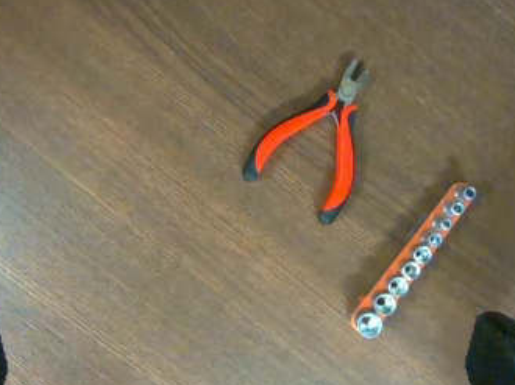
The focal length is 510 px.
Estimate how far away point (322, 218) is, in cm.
34.0
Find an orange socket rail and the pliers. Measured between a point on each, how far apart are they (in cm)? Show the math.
Orange socket rail: at (380, 303), depth ≈ 32.7 cm
Pliers: at (334, 105), depth ≈ 34.2 cm
Gap in the image plane ≈ 13.2 cm
Depth gap = 34.2 − 32.7 = 1.5 cm
Distance = √(gap in the image plane² + depth gap²) = √(13.2² + 1.5²) = 13.3 cm
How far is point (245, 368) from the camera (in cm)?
33.5
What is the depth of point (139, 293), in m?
0.337
